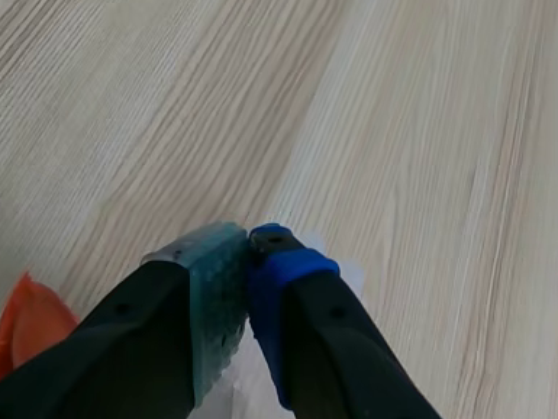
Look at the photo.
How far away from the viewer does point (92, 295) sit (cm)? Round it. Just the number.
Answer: 26
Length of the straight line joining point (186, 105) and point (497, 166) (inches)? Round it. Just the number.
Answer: 10
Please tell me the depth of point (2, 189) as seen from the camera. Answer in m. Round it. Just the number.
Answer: 0.26
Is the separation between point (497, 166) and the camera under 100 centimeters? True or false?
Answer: True.
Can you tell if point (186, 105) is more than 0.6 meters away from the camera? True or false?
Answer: False.
